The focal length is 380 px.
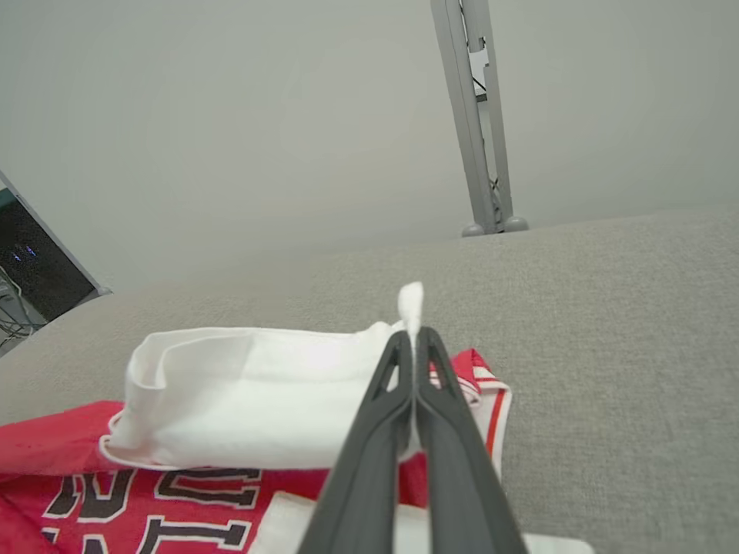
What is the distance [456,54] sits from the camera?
0.528 metres

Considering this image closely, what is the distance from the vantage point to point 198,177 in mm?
765

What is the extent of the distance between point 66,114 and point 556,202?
2.938ft

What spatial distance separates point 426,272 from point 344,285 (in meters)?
0.087

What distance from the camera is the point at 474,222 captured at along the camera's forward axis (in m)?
0.645

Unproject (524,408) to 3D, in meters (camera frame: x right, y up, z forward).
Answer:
(0.078, -0.066, 0.180)

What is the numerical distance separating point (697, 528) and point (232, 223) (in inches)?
32.09

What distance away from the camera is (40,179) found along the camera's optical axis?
886 millimetres

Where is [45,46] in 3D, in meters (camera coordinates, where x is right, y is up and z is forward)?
(-0.547, 0.390, 0.699)

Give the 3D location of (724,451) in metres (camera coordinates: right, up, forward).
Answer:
(0.145, -0.071, 0.132)

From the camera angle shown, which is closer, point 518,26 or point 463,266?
point 463,266

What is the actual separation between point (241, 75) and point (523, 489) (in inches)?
26.83

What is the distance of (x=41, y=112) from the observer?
2.568 ft

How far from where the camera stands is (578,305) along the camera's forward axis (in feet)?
0.757

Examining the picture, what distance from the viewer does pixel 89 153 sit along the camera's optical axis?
0.808 metres

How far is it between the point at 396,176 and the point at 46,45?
634 mm

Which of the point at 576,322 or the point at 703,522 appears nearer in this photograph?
the point at 703,522

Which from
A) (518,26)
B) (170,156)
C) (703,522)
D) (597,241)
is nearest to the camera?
(703,522)

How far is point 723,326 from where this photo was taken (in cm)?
17.9

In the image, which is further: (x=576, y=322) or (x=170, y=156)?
(x=170, y=156)

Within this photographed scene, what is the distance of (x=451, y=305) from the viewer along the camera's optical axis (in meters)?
0.283

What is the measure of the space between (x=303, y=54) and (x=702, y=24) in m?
0.515

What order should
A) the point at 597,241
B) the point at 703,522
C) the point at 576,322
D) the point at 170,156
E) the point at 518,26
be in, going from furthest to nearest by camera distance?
the point at 170,156, the point at 518,26, the point at 597,241, the point at 576,322, the point at 703,522
